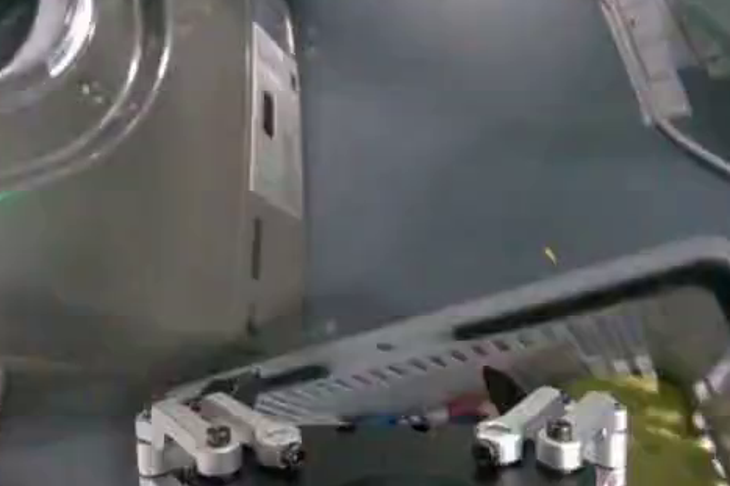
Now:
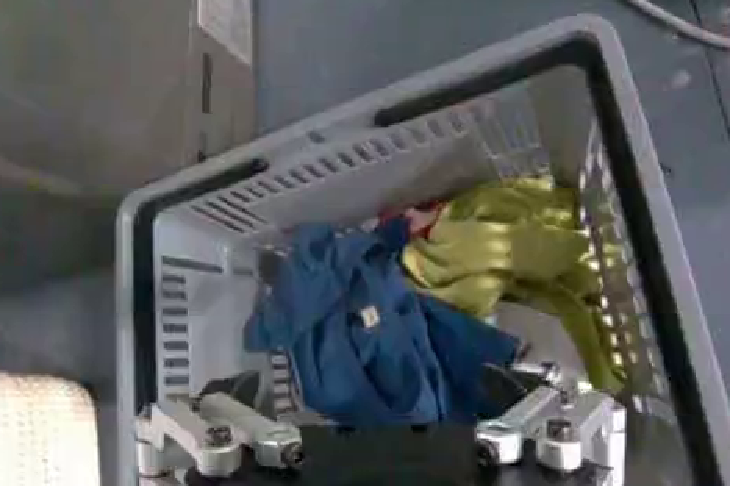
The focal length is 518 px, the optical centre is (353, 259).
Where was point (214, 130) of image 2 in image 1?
[264, 298]
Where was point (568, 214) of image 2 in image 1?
[678, 416]
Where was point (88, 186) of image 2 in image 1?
[128, 373]
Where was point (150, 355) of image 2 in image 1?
out of view
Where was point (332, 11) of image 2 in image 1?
[385, 167]
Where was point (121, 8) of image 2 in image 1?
[175, 186]
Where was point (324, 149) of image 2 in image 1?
[392, 357]
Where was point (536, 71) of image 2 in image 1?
[652, 291]
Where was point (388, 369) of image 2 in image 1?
out of view
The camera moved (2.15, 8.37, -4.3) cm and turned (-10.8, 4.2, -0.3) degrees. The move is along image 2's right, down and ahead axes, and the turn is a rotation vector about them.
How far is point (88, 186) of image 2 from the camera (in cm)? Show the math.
Match in image 1: (128, 373)
Lens distortion: small
Corrected for the turn = (128, 373) rotated by (10.8, -4.2, 0.3) degrees = (87, 274)
Shift in y = 274 - 186 = 88 px
Pixels from centre = 274 - 259 = 15 px
Depth = (focal length * move down - pixels from centre * move ahead) / shift = (518 * 8.37 - 15 * (-4.3)) / 88 = (4335.66 - (-64.5)) / 88 = 4400.16 / 88 = 50.0 cm
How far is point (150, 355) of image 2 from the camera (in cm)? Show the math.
Match in image 1: out of view, so can't triangulate
Depth: about 42.6 cm
